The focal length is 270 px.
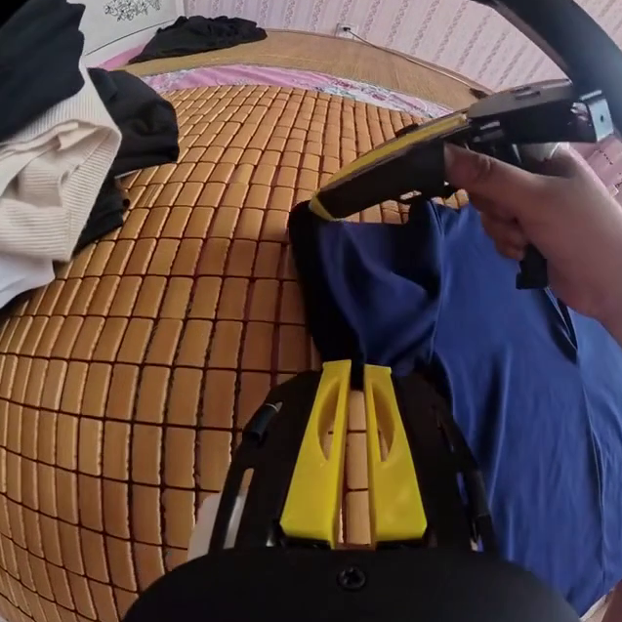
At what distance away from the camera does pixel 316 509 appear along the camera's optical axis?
57 millimetres

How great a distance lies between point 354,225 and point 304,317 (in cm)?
12.1

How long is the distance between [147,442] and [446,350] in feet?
0.846

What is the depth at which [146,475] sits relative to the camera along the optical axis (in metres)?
0.156

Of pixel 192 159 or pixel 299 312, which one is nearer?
pixel 299 312

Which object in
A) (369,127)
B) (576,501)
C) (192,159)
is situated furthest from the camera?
(369,127)

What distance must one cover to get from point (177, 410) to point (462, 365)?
24.2cm

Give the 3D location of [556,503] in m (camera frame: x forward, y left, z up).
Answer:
(0.157, -0.246, -0.189)

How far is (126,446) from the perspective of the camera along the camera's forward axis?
0.164 m

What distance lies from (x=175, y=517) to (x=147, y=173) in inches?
14.40

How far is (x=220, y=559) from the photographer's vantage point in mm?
42

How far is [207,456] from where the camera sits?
168mm

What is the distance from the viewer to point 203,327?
21.5 centimetres

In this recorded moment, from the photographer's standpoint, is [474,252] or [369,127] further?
[369,127]

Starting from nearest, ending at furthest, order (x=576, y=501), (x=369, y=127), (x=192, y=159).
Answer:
(x=576, y=501) < (x=192, y=159) < (x=369, y=127)

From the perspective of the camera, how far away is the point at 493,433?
19.0cm

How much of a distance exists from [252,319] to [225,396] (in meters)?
0.064

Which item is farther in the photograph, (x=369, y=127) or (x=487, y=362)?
(x=369, y=127)

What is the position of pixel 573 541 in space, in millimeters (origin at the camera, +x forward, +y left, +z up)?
(131, -278, -241)

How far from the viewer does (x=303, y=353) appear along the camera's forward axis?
21.3 centimetres

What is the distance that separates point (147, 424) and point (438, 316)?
26.3 centimetres

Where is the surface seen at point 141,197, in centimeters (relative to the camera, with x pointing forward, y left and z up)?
(28.2, 19.9, 13.5)

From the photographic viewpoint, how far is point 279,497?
0.200ft
